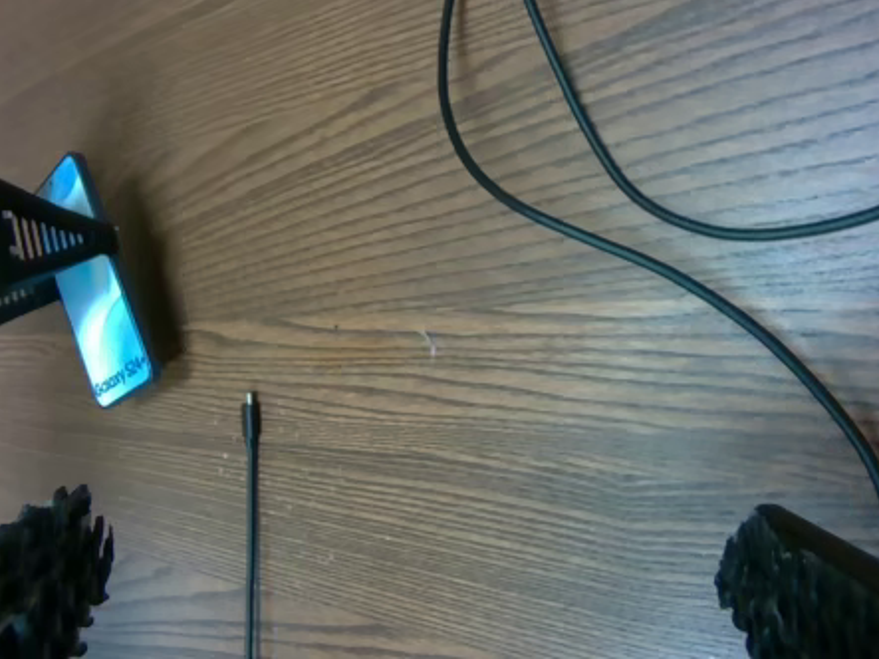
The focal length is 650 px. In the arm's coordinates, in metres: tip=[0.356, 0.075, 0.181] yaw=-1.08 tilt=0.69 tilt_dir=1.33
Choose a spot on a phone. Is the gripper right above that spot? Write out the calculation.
Phone: at (112, 344)
Going straight down, the gripper lands at: (680, 390)
Offset right in the image ~ -0.334 m
Offset up in the image ~ 0.006 m
Image right, in the arm's axes = (cos(yaw), sin(yaw)) = (cos(-1.08), sin(-1.08)) = (0.471, -0.882)
Image up, in the arm's axes = (-sin(yaw), cos(yaw)) = (0.882, 0.471)
Move = offset right * image right + offset up * image up = -0.334 * (0.471, -0.882) + 0.006 * (0.882, 0.471) = (-0.152, 0.297) m
Target = tip + move = (0.356, 0.075) + (-0.152, 0.297) = (0.204, 0.372) m
Length of the move = sqrt((-0.152)**2 + 0.297**2) = 0.334 m
Lined up (within 0.02 m)? 0.334 >= 0.02, so no
